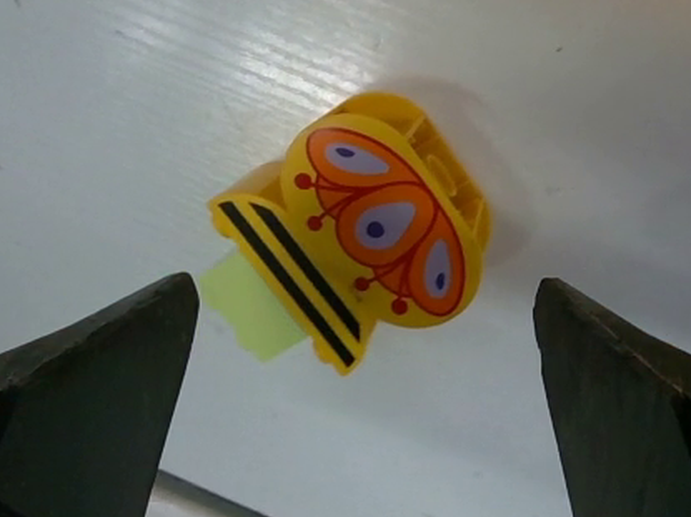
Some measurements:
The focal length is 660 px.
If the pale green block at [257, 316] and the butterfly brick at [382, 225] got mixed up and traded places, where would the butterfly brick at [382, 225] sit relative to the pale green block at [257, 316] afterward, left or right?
Left.

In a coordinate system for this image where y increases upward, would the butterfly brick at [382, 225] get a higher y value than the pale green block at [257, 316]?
Yes.

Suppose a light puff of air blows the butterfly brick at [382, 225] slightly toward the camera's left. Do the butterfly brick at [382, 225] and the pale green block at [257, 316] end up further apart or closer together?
Closer together.

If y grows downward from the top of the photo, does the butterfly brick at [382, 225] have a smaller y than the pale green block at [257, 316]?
Yes.

